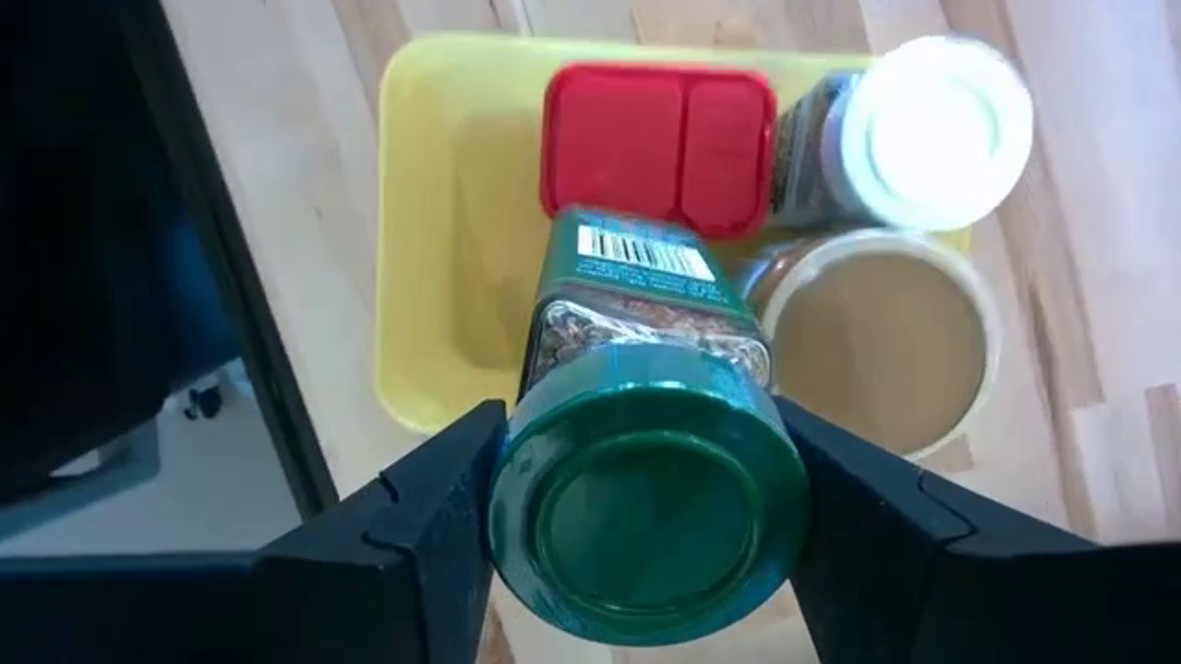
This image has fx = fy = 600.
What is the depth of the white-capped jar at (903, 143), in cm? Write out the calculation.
Physical size ≈ 4.2 cm
Opposite edges: (900, 226), (907, 42)
Apparent size = √((907 − 900)² + (226 − 42)²) = 184 px
Distance from the camera = focal length × physical size / apparent size = 600 × 4.2 / 184 = 13.7 cm
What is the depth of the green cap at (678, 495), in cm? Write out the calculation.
Physical size ≈ 4.3 cm
Opposite edges: (493, 495), (807, 495)
Apparent size = 807 − 493 = 314 px
Distance from the camera = focal length × physical size / apparent size = 600 × 4.3 / 314 = 8.2 cm
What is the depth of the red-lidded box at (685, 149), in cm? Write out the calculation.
Physical size ≈ 6.4 cm
Opposite edges: (543, 138), (771, 157)
Apparent size = √((771 − 543)² + (157 − 138)²) = 229 px
Distance from the camera = focal length × physical size / apparent size = 600 × 6.4 / 229 = 16.8 cm
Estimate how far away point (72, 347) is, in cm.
44.0
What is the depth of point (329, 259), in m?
0.260
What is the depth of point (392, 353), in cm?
21.3
